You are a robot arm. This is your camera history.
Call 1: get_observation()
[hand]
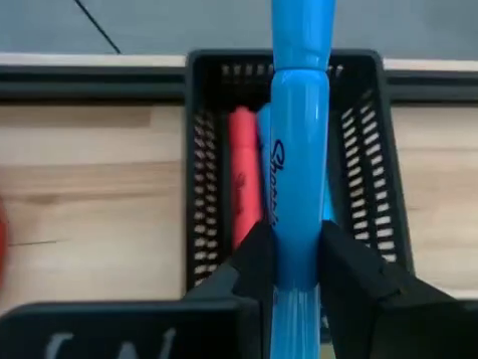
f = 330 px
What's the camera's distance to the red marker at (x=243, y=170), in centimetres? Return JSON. {"estimate_cm": 21.2}
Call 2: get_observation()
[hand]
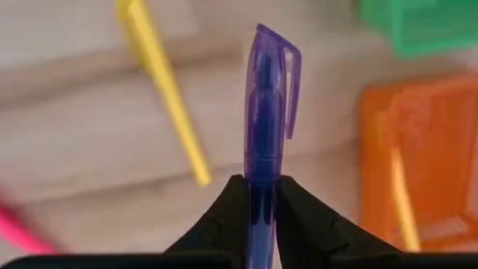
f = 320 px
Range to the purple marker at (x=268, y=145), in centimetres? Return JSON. {"estimate_cm": 10.1}
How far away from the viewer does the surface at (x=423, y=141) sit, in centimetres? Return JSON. {"estimate_cm": 24.6}
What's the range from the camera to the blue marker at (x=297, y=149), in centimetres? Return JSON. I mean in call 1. {"estimate_cm": 8.9}
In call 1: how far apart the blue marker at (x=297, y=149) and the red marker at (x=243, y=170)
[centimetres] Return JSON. {"estimate_cm": 12.4}
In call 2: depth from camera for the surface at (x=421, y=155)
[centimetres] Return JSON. {"estimate_cm": 25.0}
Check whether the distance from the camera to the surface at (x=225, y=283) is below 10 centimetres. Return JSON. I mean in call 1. {"estimate": true}
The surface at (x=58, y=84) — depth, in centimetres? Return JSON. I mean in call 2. {"estimate_cm": 20.3}
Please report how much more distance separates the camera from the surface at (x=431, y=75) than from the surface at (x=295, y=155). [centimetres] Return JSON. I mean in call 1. {"estimate_cm": 13.6}
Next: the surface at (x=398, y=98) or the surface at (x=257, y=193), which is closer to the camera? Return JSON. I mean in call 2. {"estimate": "surface at (x=257, y=193)"}
